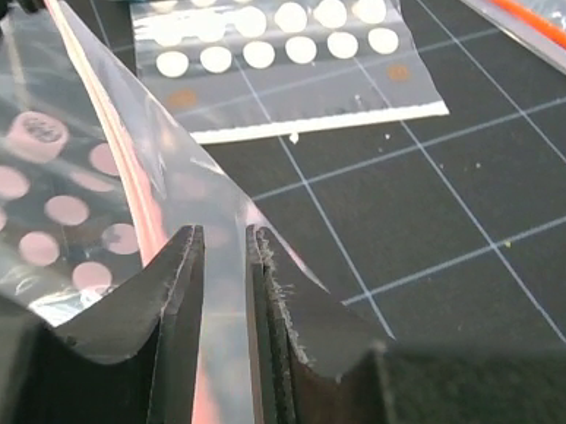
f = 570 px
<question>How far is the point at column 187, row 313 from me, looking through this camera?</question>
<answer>11.6 centimeters.</answer>
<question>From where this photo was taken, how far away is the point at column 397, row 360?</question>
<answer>3.5 centimeters.</answer>
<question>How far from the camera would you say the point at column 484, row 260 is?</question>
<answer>43.8 centimeters.</answer>
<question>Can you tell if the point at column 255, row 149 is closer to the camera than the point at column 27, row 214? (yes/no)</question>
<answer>No.</answer>
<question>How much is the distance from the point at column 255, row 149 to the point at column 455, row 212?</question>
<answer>16.6 centimeters.</answer>
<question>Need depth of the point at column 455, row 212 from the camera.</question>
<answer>45.9 centimeters.</answer>
